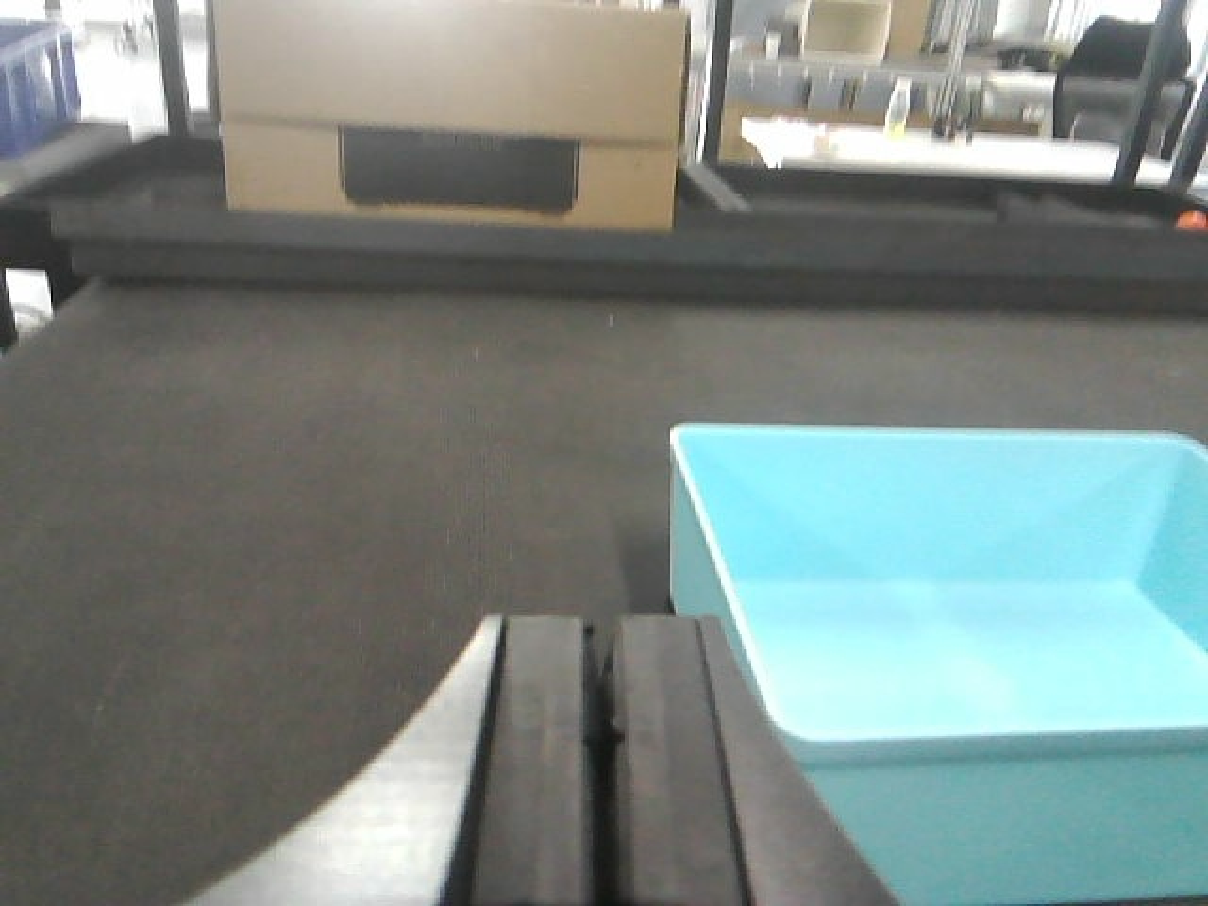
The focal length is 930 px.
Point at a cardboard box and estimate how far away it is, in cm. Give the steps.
Location: (448, 108)
Edge pixels: (222, 99), (680, 118)
Apparent span = √((680 − 222)² + (118 − 99)²) = 458 px
Physical span ≈ 44.5 cm
Distance = focal length × physical span ÷ apparent span = 930 × 44.5 ÷ 458 = 90.4 cm
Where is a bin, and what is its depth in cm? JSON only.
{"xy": [946, 606], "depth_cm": 54.6}
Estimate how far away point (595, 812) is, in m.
0.083
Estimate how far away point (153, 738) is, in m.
0.407
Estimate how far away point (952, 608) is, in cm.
54.4
